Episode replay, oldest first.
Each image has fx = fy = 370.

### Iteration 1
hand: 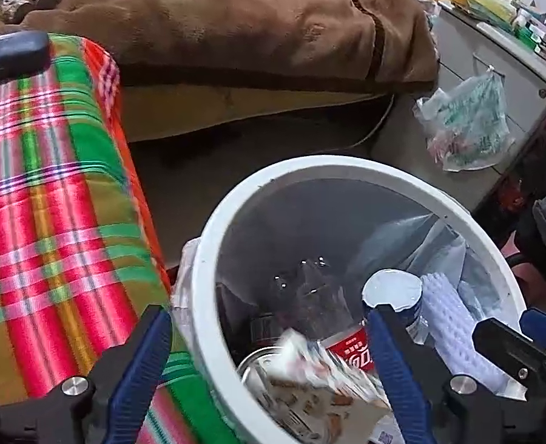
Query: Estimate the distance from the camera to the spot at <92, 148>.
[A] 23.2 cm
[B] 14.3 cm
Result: A
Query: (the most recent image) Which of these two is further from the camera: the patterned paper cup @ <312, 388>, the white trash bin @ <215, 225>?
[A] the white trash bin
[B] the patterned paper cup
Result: A
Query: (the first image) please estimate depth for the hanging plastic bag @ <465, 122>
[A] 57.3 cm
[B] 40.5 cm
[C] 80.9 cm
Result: C

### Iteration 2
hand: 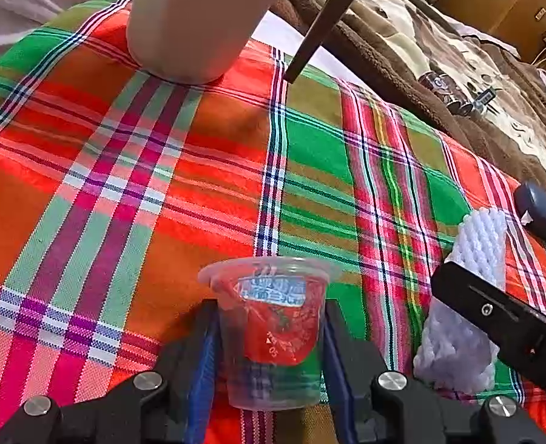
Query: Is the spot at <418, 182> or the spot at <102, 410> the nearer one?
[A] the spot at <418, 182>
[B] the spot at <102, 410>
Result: B
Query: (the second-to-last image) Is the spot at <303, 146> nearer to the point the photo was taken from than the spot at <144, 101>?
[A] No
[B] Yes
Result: A

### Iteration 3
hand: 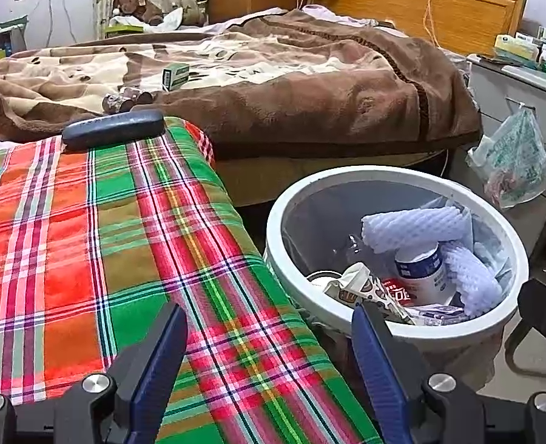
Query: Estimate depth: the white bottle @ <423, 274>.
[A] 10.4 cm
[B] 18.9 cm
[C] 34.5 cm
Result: C
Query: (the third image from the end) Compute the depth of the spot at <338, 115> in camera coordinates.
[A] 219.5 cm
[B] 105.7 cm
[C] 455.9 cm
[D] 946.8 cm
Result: B
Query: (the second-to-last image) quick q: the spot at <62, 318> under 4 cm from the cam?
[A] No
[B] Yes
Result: A
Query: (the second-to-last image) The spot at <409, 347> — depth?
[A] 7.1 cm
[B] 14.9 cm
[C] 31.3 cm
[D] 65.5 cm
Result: B
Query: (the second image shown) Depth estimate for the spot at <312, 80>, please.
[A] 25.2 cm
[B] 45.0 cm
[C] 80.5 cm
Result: A
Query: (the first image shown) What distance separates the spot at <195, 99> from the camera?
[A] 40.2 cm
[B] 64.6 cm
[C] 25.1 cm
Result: B
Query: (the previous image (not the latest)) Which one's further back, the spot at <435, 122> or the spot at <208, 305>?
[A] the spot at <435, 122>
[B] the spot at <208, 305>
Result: A
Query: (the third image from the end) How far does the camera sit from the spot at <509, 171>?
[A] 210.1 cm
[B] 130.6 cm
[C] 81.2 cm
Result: C
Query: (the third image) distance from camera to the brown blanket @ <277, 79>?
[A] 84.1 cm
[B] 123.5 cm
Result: A
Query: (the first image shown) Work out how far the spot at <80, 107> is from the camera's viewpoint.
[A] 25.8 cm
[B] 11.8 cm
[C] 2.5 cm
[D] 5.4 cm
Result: A
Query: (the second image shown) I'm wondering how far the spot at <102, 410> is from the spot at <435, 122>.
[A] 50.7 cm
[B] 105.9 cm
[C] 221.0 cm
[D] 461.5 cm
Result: A
